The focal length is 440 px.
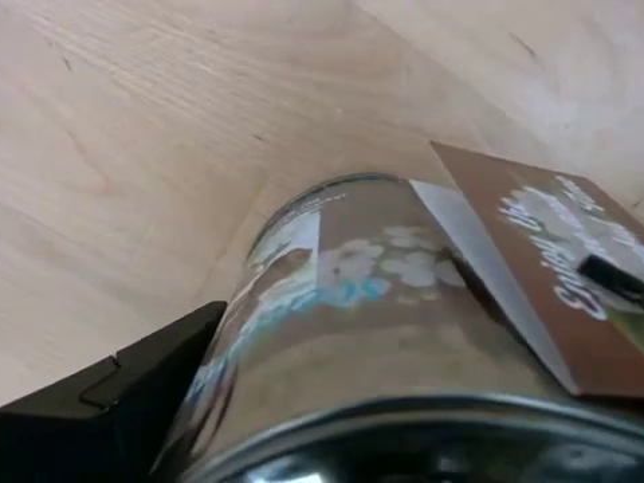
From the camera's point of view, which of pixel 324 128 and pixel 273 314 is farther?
pixel 324 128

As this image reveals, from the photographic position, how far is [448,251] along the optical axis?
0.072m

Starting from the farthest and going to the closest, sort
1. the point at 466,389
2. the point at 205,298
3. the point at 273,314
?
the point at 205,298, the point at 273,314, the point at 466,389

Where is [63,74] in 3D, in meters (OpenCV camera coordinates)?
(-0.068, -0.044, 0.116)

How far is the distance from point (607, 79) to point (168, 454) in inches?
5.34

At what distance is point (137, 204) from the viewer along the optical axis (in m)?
0.127

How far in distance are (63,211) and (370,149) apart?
0.091m

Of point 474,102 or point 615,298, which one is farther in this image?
point 474,102

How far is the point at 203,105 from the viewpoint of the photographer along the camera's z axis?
11.8 centimetres

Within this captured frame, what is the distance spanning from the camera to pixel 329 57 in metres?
0.114

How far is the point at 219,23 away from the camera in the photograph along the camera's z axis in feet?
0.367

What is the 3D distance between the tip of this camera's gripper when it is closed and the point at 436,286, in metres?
0.048

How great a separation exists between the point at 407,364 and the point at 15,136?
0.411 feet

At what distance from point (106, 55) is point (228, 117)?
0.112 ft

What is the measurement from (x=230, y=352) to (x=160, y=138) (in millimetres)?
78

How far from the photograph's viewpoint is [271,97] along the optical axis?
0.118 meters

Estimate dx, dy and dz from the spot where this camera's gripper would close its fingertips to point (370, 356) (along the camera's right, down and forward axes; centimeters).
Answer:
(-0.8, -0.6, -5.7)

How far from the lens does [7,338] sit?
0.142 m

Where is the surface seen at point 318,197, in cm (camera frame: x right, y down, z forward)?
(-0.1, -1.1, 11.5)

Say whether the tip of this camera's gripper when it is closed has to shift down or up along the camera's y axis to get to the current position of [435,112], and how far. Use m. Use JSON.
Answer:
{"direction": "up", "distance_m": 0.055}

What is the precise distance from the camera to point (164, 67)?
11.5 cm

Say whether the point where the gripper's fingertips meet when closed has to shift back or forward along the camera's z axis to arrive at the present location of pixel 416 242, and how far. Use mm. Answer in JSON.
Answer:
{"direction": "back", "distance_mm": 33}

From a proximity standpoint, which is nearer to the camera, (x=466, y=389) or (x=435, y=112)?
(x=466, y=389)

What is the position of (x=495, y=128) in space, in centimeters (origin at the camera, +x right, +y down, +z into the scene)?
(4.9, -3.2, 12.0)

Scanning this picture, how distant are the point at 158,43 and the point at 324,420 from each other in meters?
0.106

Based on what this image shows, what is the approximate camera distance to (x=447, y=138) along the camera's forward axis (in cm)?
12.1

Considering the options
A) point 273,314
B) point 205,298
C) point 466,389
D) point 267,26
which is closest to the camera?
point 466,389
